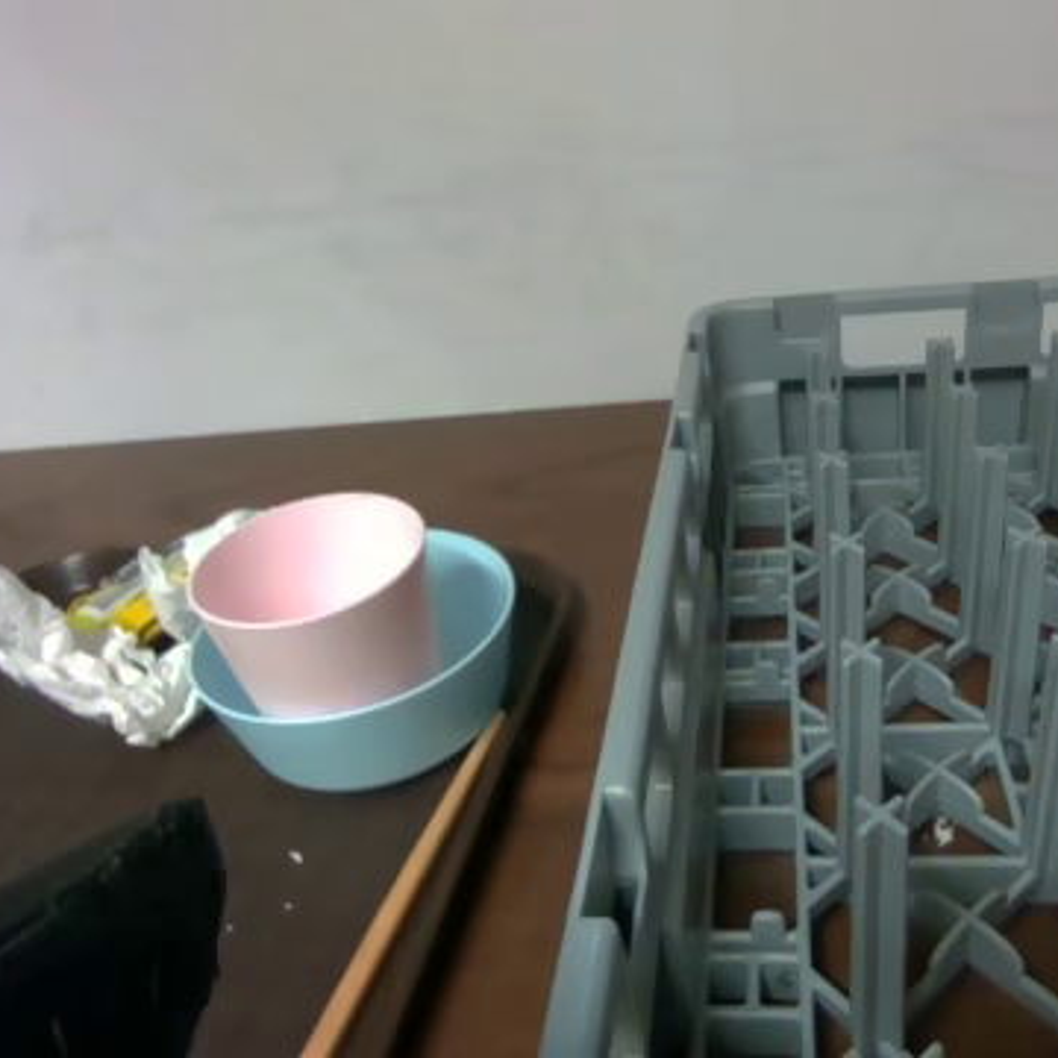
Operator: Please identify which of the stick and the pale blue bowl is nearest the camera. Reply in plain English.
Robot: That's the stick.
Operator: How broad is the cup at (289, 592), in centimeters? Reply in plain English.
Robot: The cup at (289, 592): about 6.6 cm.
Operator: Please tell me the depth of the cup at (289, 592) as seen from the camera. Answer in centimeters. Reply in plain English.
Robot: Estimated at 33.6 cm.
